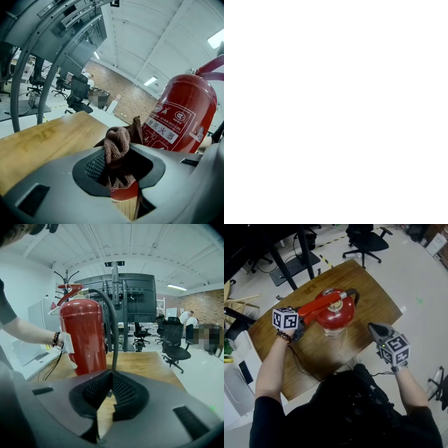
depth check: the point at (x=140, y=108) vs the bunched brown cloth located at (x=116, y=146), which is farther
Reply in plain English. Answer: In terms of distance to the camera, between the point at (x=140, y=108) and the bunched brown cloth located at (x=116, y=146) the larger belongs to the point at (x=140, y=108).
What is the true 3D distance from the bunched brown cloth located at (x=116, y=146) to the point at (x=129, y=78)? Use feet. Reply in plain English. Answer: The vector from the bunched brown cloth located at (x=116, y=146) to the point at (x=129, y=78) has a length of 14.2 ft.
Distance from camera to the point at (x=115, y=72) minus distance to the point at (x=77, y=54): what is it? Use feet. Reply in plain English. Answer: How much farther the point at (x=115, y=72) is than the point at (x=77, y=54) from the camera: 10.7 ft.
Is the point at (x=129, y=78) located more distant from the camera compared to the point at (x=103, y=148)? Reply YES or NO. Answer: YES
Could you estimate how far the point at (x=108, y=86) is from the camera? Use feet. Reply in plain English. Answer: Measured from the camera, the point at (x=108, y=86) is 12.8 ft away.
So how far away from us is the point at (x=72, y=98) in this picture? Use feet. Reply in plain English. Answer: The camera depth at the point at (x=72, y=98) is 3.8 ft.
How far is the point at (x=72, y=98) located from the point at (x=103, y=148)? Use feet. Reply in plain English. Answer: The point at (x=72, y=98) and the point at (x=103, y=148) sit about 4.4 ft from each other.
